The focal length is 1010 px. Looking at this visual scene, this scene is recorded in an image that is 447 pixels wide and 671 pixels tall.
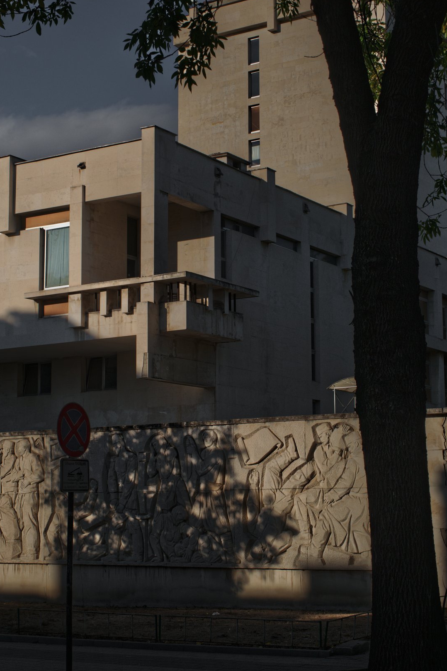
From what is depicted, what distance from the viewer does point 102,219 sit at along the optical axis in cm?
3013

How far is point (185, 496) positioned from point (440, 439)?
530 centimetres

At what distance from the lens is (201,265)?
30.3 m

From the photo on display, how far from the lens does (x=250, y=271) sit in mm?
31442

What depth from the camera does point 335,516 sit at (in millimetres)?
18087

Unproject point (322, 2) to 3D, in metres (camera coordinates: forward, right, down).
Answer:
(9.69, 0.97, -3.23)

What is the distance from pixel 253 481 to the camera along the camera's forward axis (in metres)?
19.1

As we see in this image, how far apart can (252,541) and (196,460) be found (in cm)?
196

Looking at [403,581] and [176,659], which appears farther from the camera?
[176,659]

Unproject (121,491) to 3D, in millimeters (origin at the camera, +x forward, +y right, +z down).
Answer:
(20703, -2093, 3196)

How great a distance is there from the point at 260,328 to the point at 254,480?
12895 millimetres

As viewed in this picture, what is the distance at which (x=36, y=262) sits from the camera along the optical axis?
99.1ft

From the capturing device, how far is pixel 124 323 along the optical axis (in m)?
27.9

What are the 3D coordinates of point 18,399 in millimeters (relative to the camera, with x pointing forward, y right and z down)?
(32495, -6622, 2075)

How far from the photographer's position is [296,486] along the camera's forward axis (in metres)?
18.6

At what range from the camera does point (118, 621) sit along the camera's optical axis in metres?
17.5

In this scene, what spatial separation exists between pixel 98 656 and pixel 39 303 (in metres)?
17.6

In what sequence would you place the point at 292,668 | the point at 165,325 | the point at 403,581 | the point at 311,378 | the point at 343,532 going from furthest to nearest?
the point at 311,378
the point at 165,325
the point at 343,532
the point at 292,668
the point at 403,581

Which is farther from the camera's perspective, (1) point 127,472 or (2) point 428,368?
(2) point 428,368

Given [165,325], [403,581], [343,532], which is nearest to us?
[403,581]

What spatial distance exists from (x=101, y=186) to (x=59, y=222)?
190 centimetres

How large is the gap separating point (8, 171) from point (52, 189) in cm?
178

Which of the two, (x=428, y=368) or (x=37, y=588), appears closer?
(x=37, y=588)
